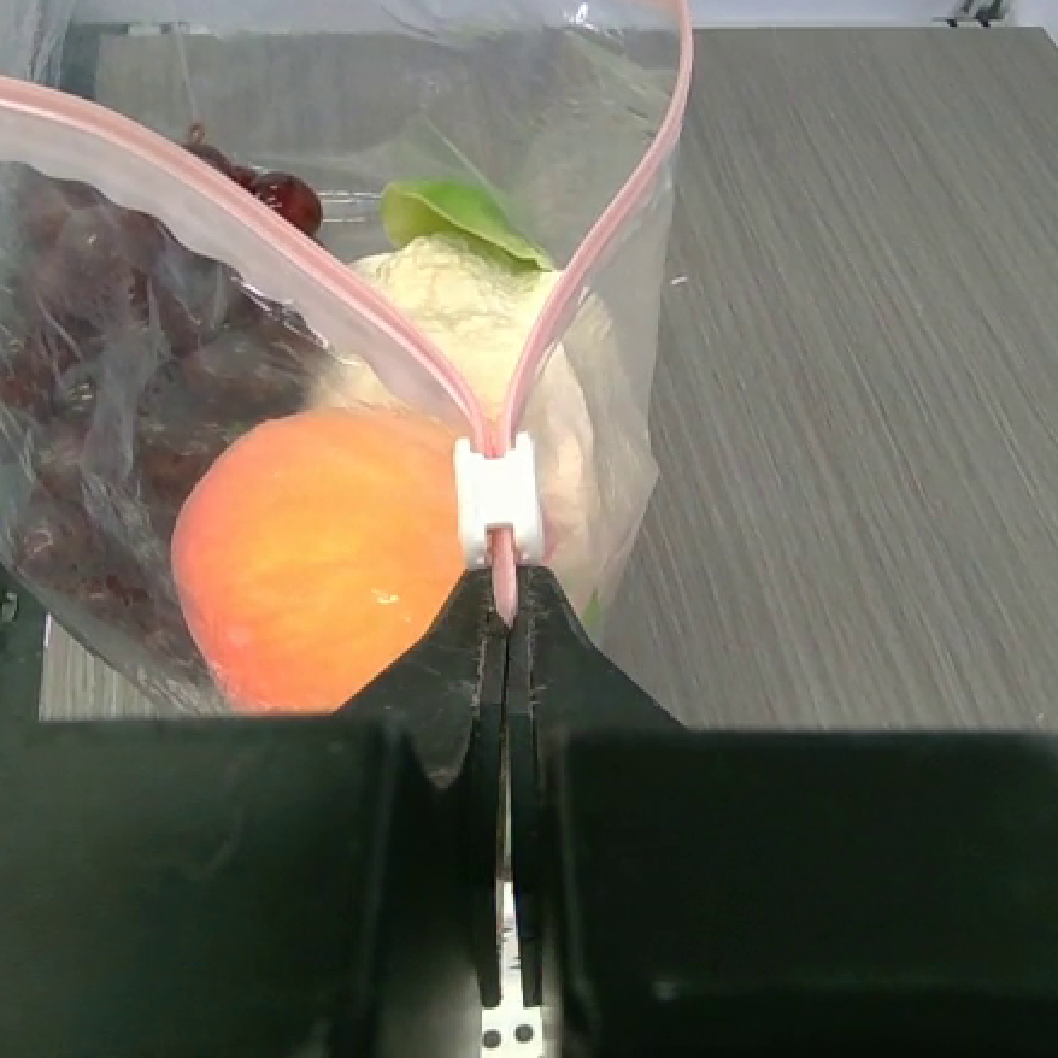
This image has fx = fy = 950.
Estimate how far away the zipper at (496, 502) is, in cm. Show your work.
Physical size ≈ 1.1 cm
Endpoints: (458, 505), (538, 499)
Apparent size = √((538 - 458)² + (505 - 499)²) = 80 px
Depth = focal length × physical size / apparent size = 950 × 1.1 / 80 = 13.1 cm
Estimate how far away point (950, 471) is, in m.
0.498
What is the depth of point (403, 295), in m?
0.244
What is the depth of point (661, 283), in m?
0.545
